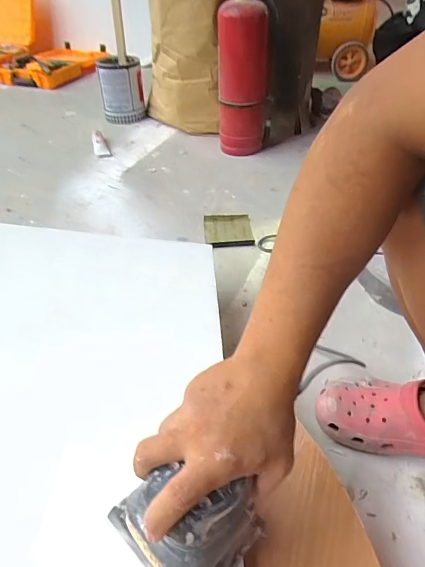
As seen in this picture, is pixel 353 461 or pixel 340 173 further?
pixel 353 461

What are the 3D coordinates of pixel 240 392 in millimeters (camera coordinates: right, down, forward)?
(21, 82, 291)

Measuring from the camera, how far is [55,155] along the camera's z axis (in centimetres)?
138.3

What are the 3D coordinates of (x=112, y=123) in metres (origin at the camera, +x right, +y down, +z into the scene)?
(-0.408, -0.654, 1.581)

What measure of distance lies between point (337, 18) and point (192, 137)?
3.488 feet

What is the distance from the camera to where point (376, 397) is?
0.553 metres

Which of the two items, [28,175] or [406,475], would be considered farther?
[28,175]

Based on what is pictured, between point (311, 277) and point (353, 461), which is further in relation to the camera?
point (353, 461)

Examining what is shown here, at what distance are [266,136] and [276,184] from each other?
0.266m

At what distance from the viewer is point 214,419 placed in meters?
0.280

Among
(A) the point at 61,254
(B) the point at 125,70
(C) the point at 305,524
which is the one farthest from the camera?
(B) the point at 125,70

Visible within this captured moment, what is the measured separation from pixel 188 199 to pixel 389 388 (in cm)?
72.5

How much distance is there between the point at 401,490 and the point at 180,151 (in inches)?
44.90

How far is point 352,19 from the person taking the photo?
187.2cm

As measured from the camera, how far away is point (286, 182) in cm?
110.0

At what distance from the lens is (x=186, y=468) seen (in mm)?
264

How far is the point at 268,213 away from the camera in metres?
1.015

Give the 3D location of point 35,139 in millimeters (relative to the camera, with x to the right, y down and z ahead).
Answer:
(-683, -555, 1495)

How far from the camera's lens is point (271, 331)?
292 millimetres

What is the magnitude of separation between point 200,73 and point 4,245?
3.191 ft

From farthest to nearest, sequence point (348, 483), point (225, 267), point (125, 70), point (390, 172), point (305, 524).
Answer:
point (125, 70) → point (225, 267) → point (348, 483) → point (305, 524) → point (390, 172)

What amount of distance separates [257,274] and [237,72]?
0.756 m

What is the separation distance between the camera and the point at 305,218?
11.02 inches
